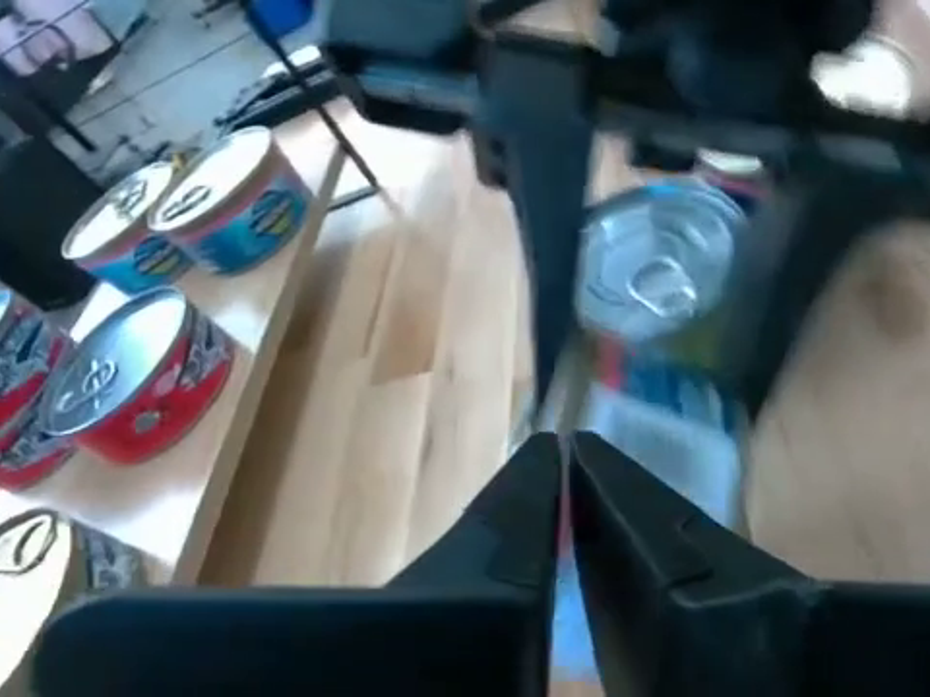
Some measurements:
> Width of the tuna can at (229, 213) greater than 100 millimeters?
no
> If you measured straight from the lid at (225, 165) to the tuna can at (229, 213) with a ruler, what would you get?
41 millimeters
